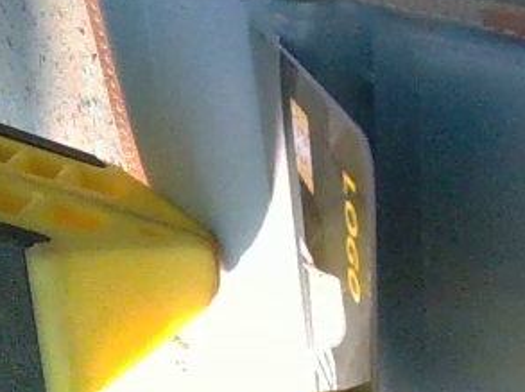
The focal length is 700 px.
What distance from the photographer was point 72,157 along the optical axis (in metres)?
0.162

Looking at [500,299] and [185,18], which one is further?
[185,18]

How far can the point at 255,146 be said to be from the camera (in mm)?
126

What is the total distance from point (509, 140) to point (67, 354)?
8.7 centimetres

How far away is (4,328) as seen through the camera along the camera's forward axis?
0.415 feet

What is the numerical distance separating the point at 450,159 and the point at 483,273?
0.016m

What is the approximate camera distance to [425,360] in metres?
0.109

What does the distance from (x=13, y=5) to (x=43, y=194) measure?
0.107 meters

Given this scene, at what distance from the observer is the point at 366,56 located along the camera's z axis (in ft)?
0.312

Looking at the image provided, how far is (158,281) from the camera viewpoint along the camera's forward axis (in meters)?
0.139

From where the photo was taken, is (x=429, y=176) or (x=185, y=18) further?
(x=185, y=18)

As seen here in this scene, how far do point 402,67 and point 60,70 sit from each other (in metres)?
0.143

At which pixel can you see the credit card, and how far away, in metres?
[330, 238], 0.101 metres

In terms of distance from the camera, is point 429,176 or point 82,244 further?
point 82,244

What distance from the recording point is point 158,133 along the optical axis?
0.504ft

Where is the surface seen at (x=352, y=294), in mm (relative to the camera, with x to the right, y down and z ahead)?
(12, 13, 95)

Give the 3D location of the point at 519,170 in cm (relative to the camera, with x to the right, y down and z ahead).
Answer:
(3.1, -0.3, 8.2)

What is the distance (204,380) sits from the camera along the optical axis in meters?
0.204
